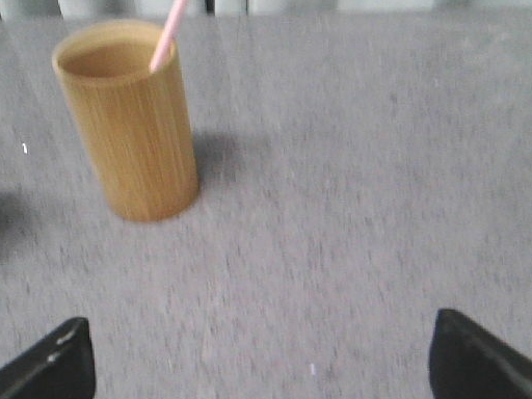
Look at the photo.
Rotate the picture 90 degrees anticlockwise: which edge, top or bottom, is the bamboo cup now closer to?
Bottom
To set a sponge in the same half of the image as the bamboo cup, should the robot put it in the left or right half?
Left
